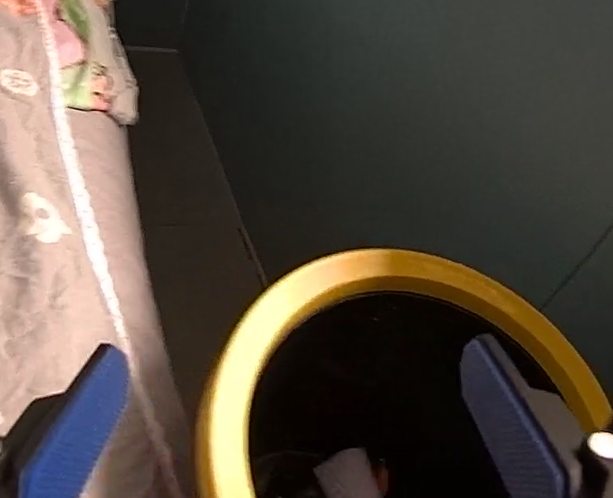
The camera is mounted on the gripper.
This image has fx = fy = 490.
measured depth of the point at (509, 322):
32.6 centimeters
the point at (219, 361) z distance from camera:
22.3 centimeters
distance between the point at (219, 361) and the point at (44, 141):
27.4 centimeters
range the point at (13, 101) to the point at (63, 63):
10.6 centimeters
more distant of the point at (602, 327) / the point at (63, 63):
the point at (63, 63)
3D distance between the point at (509, 322) and the point at (183, 204):
89.6 centimeters
camera range to the point at (183, 204):
109.5 centimeters
